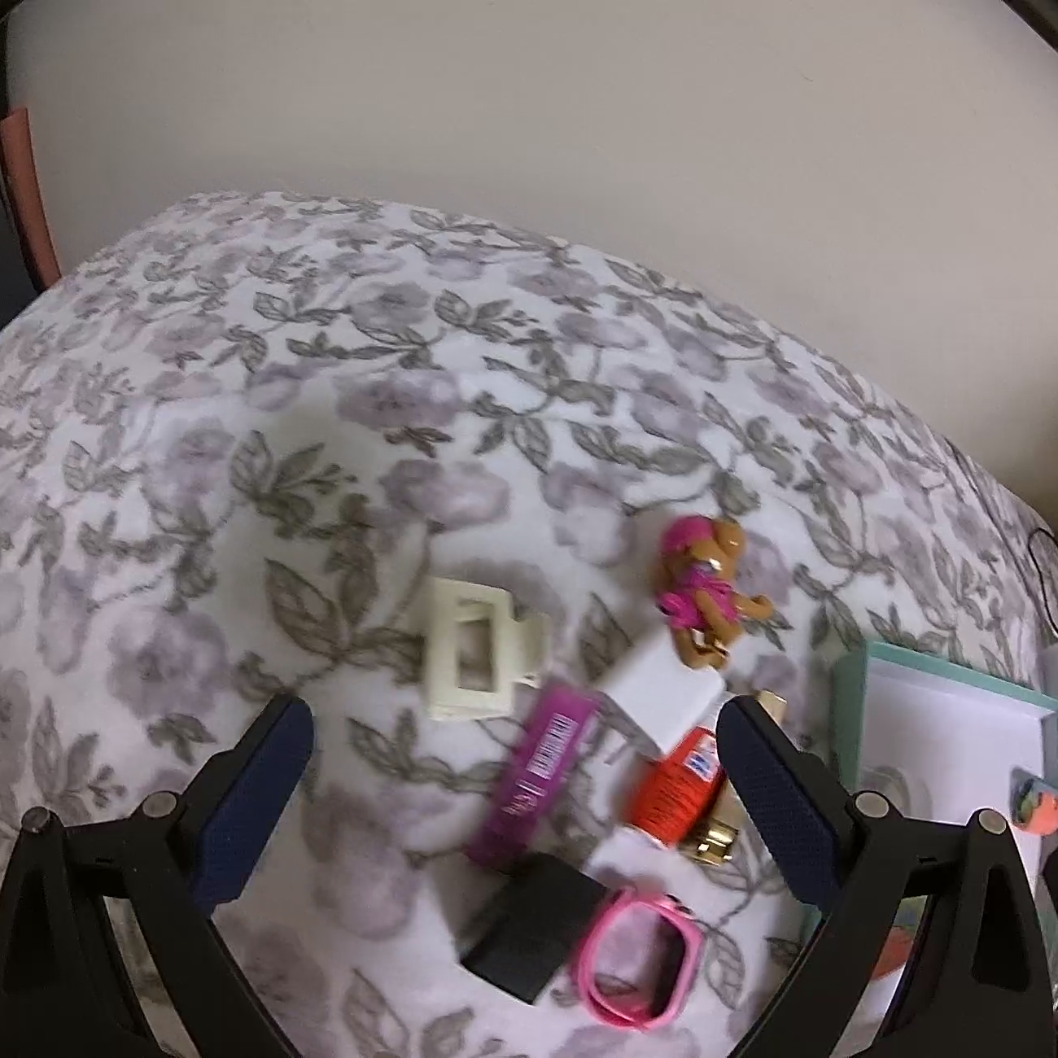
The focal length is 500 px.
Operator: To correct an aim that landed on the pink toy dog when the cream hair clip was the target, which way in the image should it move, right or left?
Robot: left
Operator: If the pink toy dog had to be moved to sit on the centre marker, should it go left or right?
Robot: left
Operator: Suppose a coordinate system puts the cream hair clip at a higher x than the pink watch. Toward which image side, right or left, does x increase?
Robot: left
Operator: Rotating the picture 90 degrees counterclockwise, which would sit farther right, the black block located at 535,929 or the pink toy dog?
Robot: the black block
